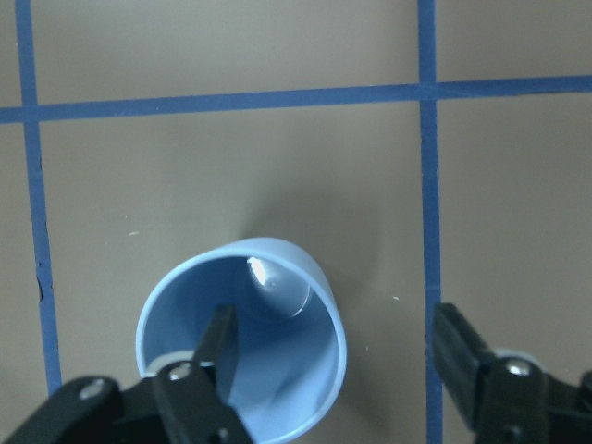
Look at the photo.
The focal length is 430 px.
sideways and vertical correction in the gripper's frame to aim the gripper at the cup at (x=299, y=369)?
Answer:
0.6 inches to the left; 1.6 inches down
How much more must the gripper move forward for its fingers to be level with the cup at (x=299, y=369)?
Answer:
Approx. 1.5 inches
